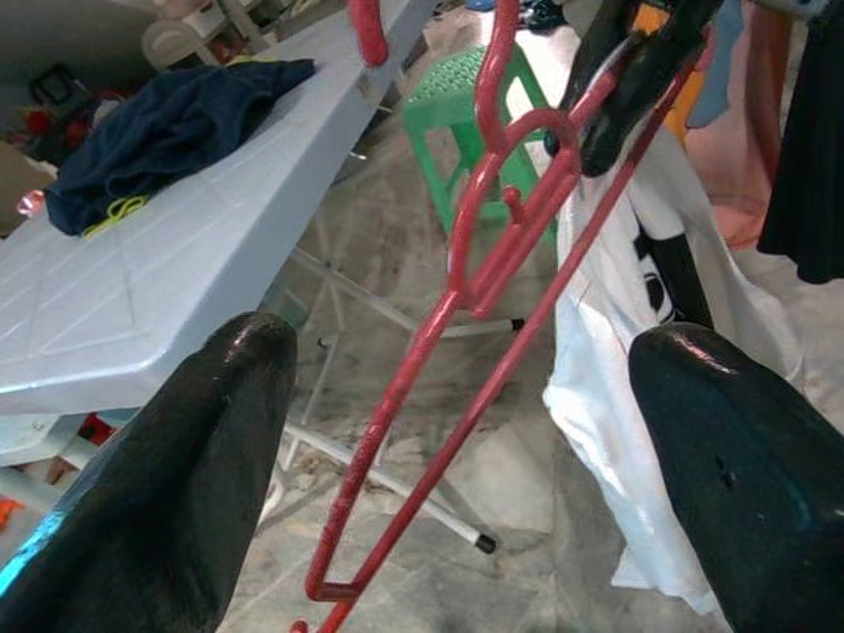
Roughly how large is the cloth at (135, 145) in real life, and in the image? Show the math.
True span: about 34.2 cm
Edges: (47, 193), (292, 62)
Apparent span = sqrt((292 - 47)^2 + (193 - 62)^2) = 278 px
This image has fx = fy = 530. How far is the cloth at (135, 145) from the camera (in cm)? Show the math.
Distance from the camera = focal length * true span / apparent span = 530 * 34.2 / 278 = 65.2 cm
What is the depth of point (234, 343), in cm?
8.1
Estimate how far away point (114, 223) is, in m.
0.646
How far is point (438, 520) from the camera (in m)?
1.008
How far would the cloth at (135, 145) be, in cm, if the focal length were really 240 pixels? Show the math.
Distance from the camera = focal length * true span / apparent span = 240 * 34.2 / 278 = 29.5 cm
